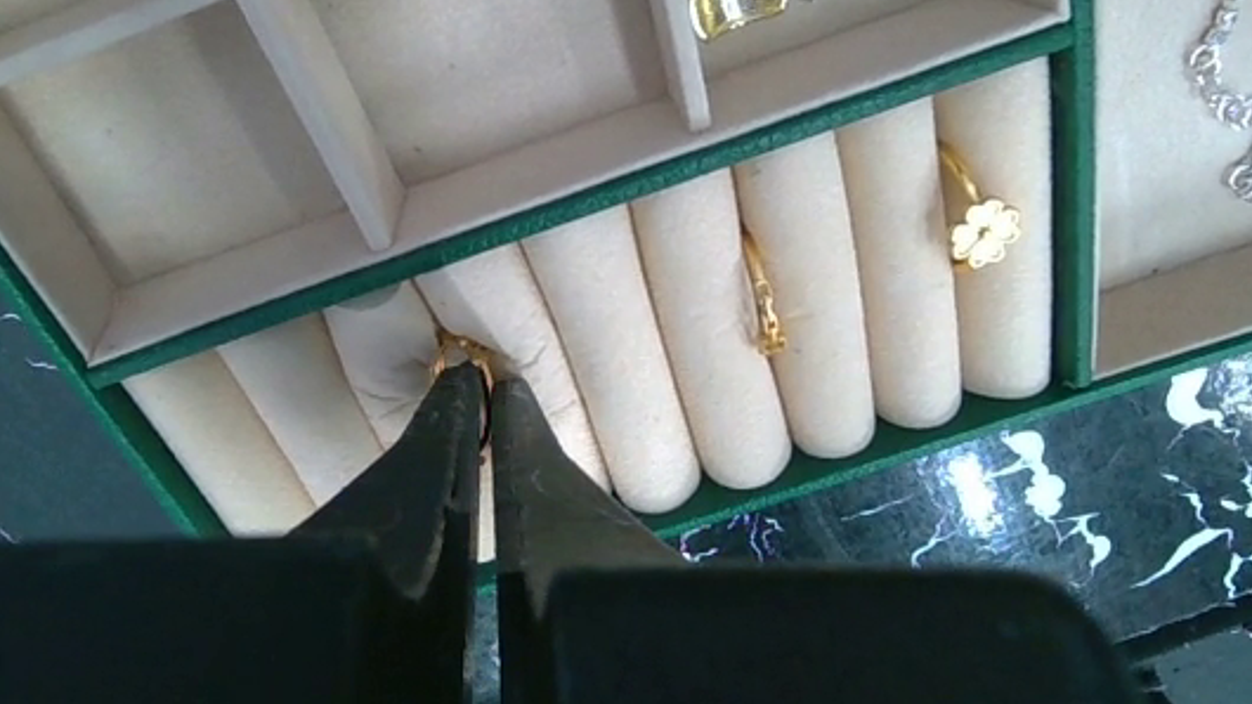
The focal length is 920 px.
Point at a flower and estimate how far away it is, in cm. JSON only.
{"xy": [990, 223], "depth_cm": 13.2}
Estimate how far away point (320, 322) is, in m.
0.143
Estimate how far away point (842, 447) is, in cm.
15.7
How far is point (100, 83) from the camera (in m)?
0.134
